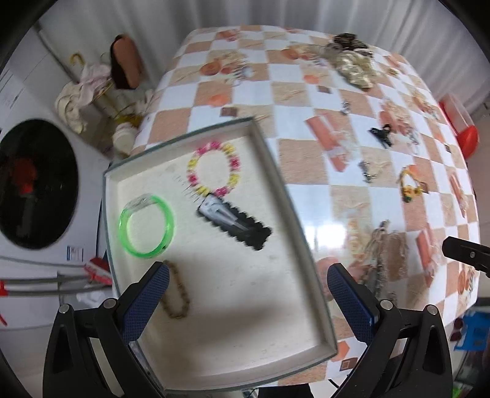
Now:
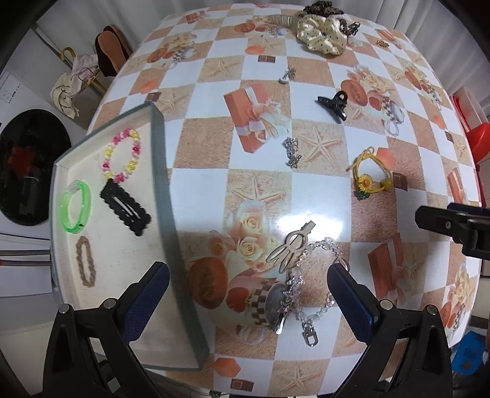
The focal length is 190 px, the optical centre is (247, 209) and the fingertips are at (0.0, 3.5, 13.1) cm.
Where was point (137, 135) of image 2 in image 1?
[234, 148]
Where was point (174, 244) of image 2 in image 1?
[306, 249]
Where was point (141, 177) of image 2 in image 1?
[249, 191]
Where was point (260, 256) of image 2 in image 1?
[360, 249]
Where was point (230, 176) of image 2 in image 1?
[331, 190]
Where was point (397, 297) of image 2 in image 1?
[433, 268]
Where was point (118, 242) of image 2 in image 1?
[228, 261]
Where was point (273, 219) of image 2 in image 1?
[364, 221]
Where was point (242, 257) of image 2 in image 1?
[350, 252]
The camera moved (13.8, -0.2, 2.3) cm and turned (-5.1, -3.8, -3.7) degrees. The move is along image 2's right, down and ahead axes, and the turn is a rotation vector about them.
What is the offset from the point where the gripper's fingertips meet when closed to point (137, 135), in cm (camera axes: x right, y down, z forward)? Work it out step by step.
In image 1: (234, 148)
Lens distortion: too large to triangulate
Depth ~ 19.6 cm
Right of the camera ~ -13.7 cm
Down from the camera ~ -9.2 cm
From the fingertips = (right, down, depth) - fingertips = (-13.7, -9.2, 19.6) - (0.0, 3.5, 13.1) = (-13.7, -12.7, 6.5) cm
Between the fingers? no
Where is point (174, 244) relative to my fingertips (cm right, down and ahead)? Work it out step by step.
In image 1: (306, 249)
Lens distortion: small
Without the rotation = (306, 249) rotated by (5.1, 3.8, 3.7) degrees = (317, 236)
Shift in x = 317 - 174 = 143 px
Pixels from centre = 317 - 247 = 70 px
Depth = (focal length * move right - pixels from centre * move ahead) / shift = (190 * 13.8 - 70 * 2.3) / 143 = (2622 - 161) / 143 = 2461 / 143 = 17.2 cm
Right of the camera ~ -7.0 cm
Down from the camera ~ 3.4 cm
From the fingertips = (right, down, depth) - fingertips = (-7.0, 3.4, 17.2) - (0.0, 3.5, 13.1) = (-7.0, -0.1, 4.1) cm
Between the fingers? no
